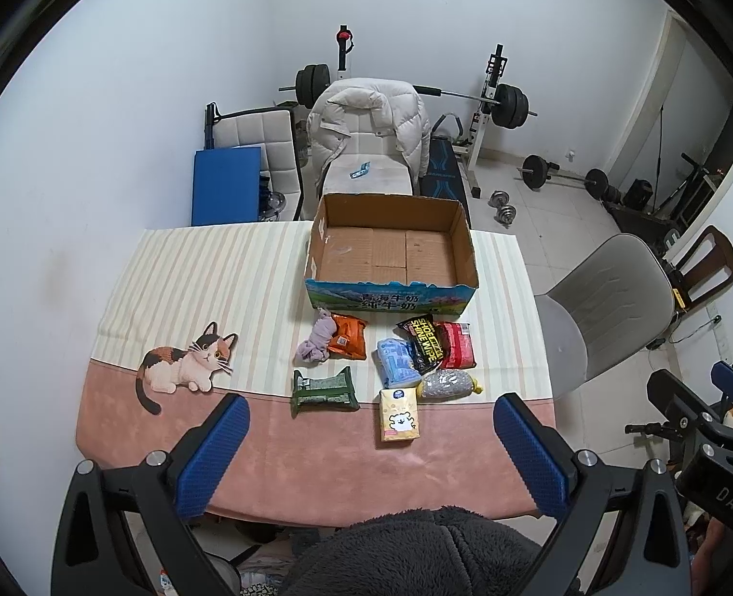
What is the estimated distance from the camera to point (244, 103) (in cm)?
114.2

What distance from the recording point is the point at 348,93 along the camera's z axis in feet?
3.299

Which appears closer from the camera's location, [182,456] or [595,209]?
[182,456]

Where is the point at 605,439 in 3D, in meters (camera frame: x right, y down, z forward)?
(1.208, 0.705, 1.001)

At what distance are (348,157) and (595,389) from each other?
1687mm

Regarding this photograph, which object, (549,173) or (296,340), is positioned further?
(549,173)

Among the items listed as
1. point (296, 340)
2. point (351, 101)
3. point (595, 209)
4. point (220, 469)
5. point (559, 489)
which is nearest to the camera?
point (559, 489)

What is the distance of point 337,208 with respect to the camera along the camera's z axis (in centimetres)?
60.1

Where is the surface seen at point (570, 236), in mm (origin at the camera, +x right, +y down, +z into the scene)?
(1446, -449, 1718)

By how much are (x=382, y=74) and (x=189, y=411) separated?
200.4 centimetres

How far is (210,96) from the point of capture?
0.823 meters

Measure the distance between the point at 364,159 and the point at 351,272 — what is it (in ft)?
2.974

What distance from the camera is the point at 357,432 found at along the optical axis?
16.74 inches

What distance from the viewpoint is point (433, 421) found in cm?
43.8

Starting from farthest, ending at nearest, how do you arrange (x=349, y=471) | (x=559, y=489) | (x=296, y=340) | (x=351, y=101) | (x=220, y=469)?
(x=351, y=101)
(x=296, y=340)
(x=349, y=471)
(x=220, y=469)
(x=559, y=489)

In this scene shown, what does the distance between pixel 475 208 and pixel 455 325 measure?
148.6 cm

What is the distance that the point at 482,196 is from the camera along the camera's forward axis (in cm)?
181.3

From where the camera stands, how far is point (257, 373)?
1.521 feet

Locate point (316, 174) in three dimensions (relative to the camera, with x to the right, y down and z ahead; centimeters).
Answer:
(-24.2, -59.3, 133.0)

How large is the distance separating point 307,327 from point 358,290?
0.384 feet

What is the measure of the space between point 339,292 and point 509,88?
1.716m

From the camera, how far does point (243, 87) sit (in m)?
1.079

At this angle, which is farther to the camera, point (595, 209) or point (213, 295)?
point (595, 209)
